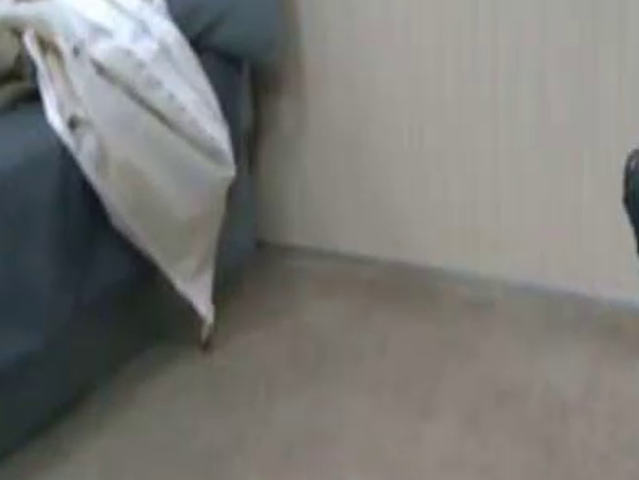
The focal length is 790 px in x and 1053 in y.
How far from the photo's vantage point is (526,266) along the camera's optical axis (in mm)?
1132

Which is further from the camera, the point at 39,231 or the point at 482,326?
the point at 482,326

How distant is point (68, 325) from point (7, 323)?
100mm

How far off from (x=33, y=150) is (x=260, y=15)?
1.259 feet

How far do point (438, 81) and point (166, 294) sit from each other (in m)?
0.438

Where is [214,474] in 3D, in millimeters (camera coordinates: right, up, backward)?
(-117, -191, -867)

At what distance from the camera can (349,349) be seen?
105.2cm

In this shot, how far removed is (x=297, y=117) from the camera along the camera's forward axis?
1246 mm

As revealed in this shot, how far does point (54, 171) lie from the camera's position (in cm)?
88.0

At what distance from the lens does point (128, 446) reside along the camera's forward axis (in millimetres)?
924

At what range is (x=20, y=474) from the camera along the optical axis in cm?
89.1

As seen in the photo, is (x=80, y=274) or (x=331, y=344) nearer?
(x=80, y=274)

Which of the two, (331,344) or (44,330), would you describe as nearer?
(44,330)

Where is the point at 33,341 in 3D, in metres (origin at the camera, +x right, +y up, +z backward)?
(-0.323, -0.086, -0.865)

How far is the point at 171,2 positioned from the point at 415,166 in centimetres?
39.3

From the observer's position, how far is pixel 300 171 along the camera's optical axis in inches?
49.89

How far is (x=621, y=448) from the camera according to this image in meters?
0.849

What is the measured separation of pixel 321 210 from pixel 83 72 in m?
0.452

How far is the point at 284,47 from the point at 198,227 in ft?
1.034

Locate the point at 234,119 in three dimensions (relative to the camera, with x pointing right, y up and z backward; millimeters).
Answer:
(-131, 135, -1180)

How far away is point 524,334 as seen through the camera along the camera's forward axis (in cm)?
104.4
